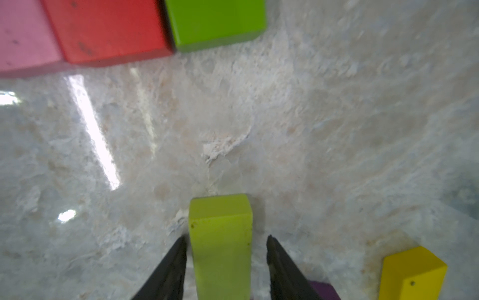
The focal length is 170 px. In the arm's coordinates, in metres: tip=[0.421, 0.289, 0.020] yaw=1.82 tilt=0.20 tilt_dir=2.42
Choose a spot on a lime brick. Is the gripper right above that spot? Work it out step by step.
Lime brick: pixel (220, 241)
Spot straight below the gripper: (230, 245)
Error right in the image ≈ -0.007 m
Error up in the image ≈ 0.014 m
Image right, in the arm's axes = (cos(yaw), sin(yaw)) = (cos(1.82), sin(1.82)) = (-0.247, 0.969)
Image up, in the arm's axes = (-sin(yaw), cos(yaw)) = (-0.969, -0.247)
Move = error right × image right + error up × image up = -0.007 × (-0.247, 0.969) + 0.014 × (-0.969, -0.247) = (-0.012, -0.010) m
New position = tip + move = (0.421, 0.289) + (-0.012, -0.010) = (0.409, 0.279) m
Length of the move = √((-0.012)² + (-0.010)²) = 0.016 m
Lined up (within 0.02 m)? 0.016 < 0.02, so yes
